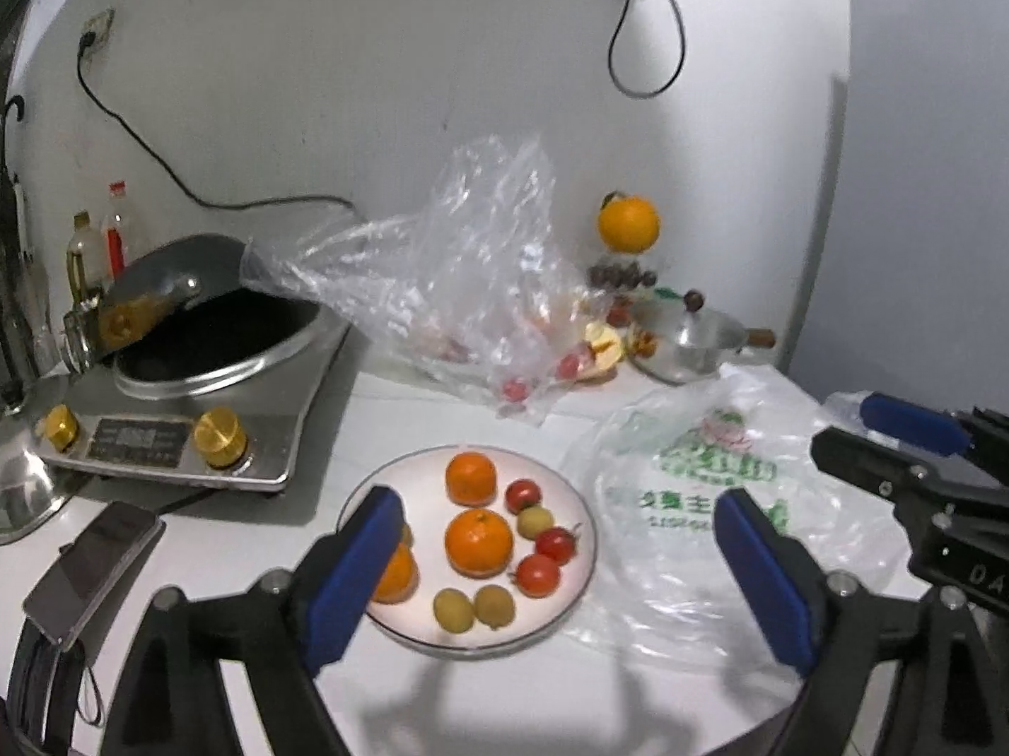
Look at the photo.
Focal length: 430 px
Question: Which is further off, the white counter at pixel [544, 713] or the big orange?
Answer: the big orange

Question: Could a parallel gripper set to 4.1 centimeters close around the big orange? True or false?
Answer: false

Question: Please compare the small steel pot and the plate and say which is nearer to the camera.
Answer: the plate

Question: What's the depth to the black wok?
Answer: ~31.3 centimeters

